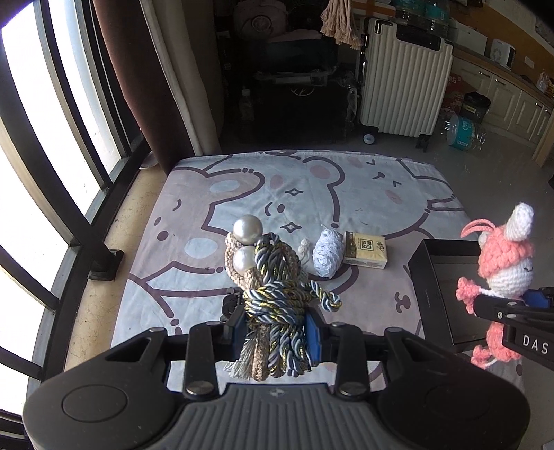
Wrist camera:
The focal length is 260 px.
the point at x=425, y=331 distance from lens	33.6 cm
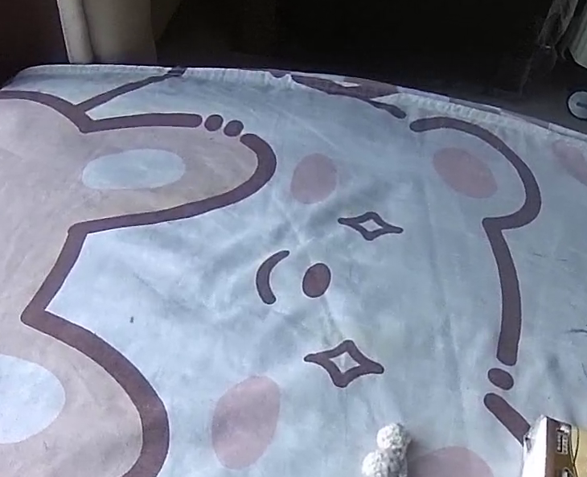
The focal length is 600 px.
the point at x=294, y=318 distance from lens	30.2 cm
